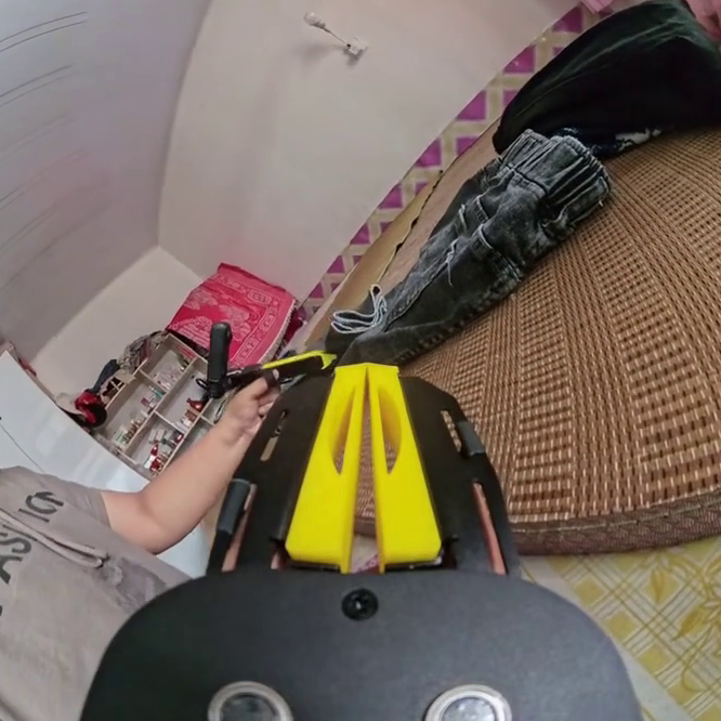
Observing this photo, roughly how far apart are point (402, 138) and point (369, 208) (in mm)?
692

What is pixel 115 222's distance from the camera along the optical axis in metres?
2.737

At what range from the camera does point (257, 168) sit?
2.579 meters

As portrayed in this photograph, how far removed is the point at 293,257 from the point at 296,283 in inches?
13.98

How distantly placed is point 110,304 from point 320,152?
131.56 inches

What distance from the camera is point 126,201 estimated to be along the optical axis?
2.666m

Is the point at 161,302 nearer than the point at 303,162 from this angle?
No

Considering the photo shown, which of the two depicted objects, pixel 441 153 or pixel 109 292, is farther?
pixel 109 292

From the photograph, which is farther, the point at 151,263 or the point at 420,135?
the point at 151,263

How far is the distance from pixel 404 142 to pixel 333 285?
1682 mm

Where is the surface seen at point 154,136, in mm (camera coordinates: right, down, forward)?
(-2122, -2292, 2260)

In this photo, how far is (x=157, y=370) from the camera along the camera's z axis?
329.8 cm

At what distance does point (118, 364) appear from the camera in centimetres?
301.5

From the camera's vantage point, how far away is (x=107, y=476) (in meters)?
2.137

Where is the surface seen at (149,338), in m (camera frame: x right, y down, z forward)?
(-2.521, -0.283, 3.212)

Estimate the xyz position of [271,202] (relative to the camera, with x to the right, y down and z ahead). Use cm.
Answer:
(-91.1, -159.7, 284.7)

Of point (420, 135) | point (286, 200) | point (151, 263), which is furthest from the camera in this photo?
point (151, 263)

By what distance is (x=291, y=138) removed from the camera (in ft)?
7.400

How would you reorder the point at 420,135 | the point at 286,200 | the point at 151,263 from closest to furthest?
the point at 420,135, the point at 286,200, the point at 151,263

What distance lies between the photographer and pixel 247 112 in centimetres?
213.5

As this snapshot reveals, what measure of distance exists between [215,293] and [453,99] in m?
3.185

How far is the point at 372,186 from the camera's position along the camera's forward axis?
238.5 cm

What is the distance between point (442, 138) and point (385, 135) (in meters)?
0.440
